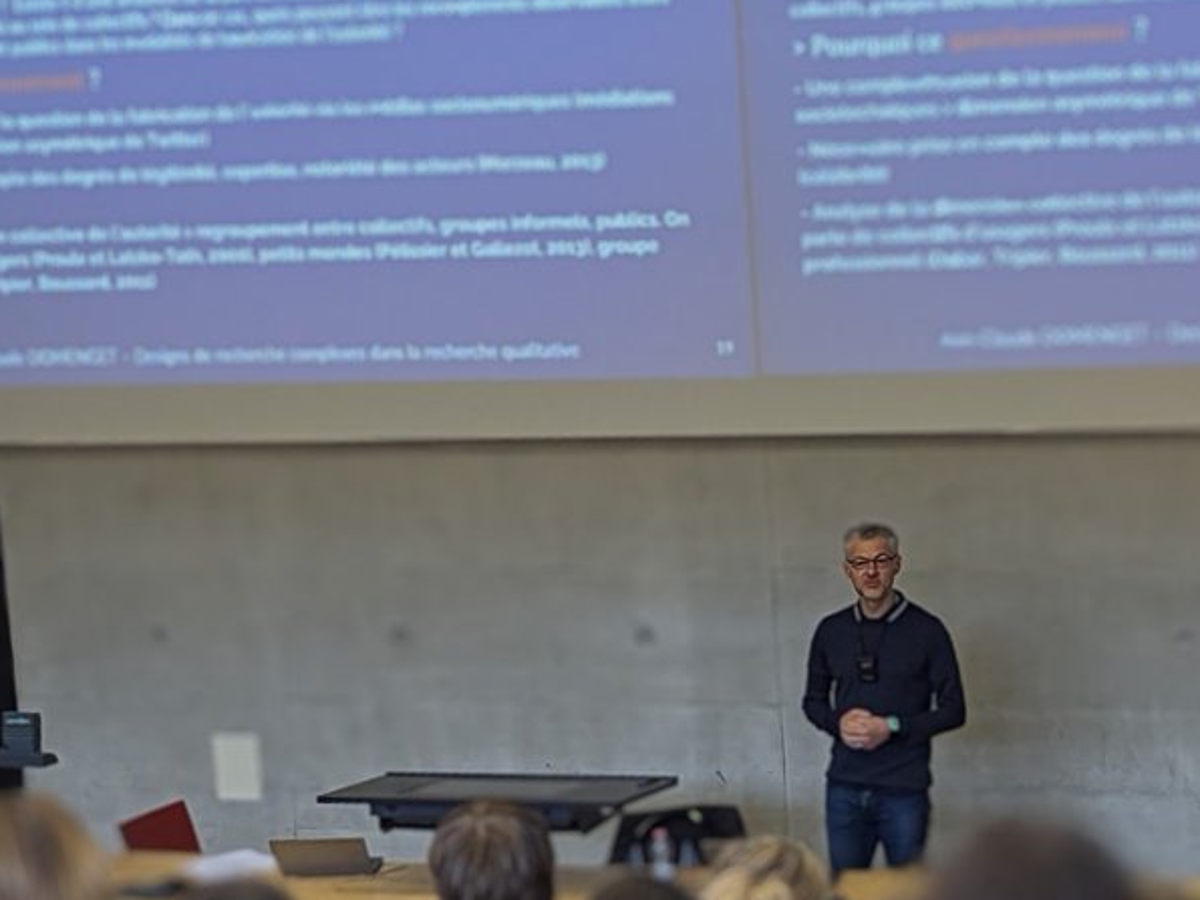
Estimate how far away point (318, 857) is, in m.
6.020
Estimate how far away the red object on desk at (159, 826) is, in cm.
630.5
